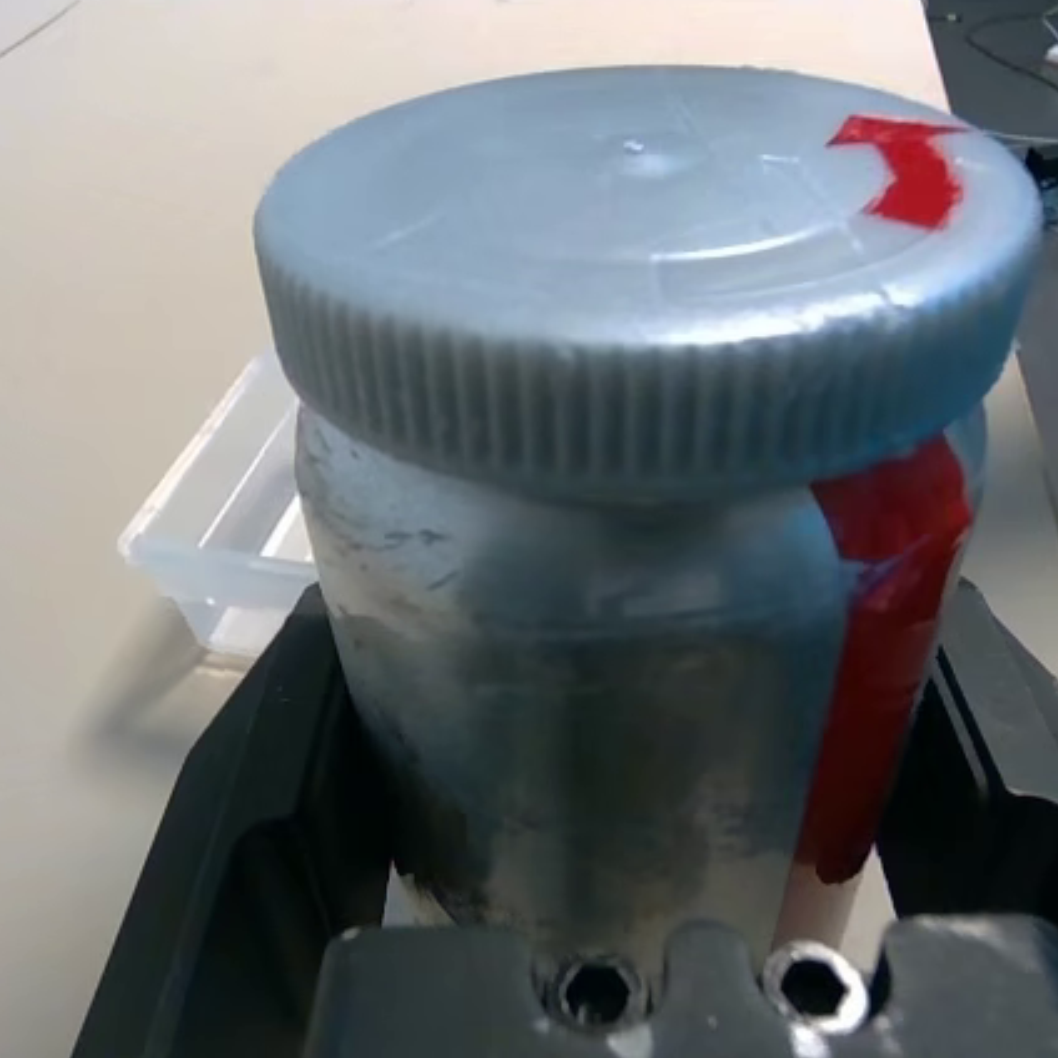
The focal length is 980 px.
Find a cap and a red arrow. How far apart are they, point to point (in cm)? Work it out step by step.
Cap: at (652, 283), depth ≈ 6.4 cm
Red arrow: at (924, 190), depth ≈ 7.4 cm
Gap across the image ≈ 2.4 cm
Depth gap = 7.4 − 6.4 = 1.0 cm
Distance = √(gap across the image² + depth gap²) = √(2.4² + 1.0²) = 2.6 cm
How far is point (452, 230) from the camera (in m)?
0.07
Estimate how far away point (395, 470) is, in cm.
7.2
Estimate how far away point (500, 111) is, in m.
0.09
